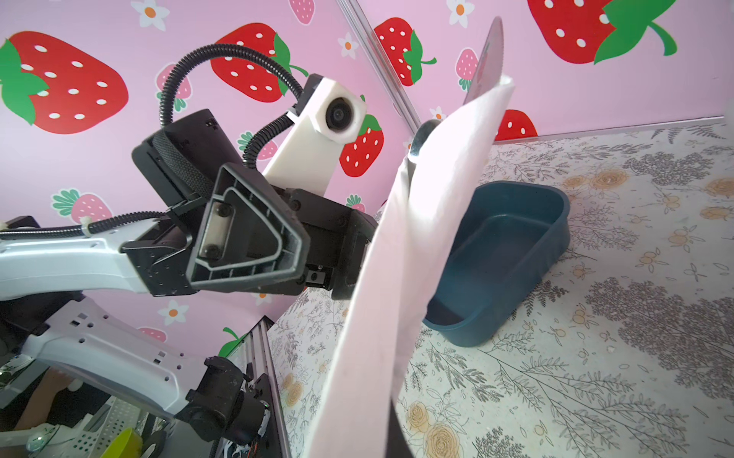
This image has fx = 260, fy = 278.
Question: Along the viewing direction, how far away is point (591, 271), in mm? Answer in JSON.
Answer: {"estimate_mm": 310}

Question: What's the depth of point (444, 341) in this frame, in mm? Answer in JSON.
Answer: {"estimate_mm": 364}

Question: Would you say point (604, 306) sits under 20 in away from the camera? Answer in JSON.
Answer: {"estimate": true}

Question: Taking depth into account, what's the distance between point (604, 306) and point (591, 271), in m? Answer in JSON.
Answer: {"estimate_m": 0.046}

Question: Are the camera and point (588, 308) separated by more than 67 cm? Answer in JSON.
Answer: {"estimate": false}

